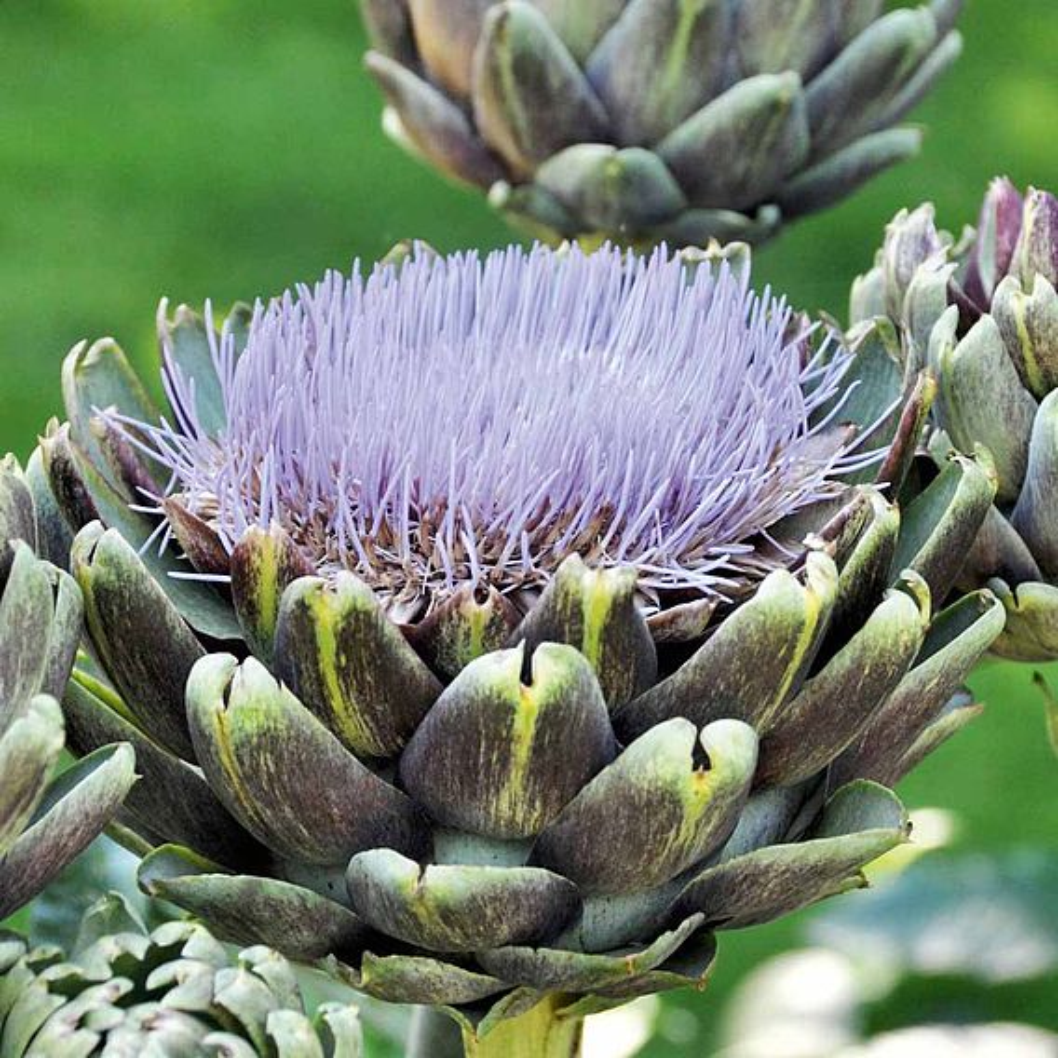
1. Tell me the width of the globe artichoke seen at (x=505, y=621) in the real world. [centimetres]
The globe artichoke seen at (x=505, y=621) has a width of 12 cm.
2. So how far away from us is the globe artichoke seen at (x=505, y=621) in this picture (centimetres)?
The camera is separated from the globe artichoke seen at (x=505, y=621) by 42 cm.
3. So how long's the spiky floret (centimetres)?
End to end, the spiky floret spans about 10 cm.
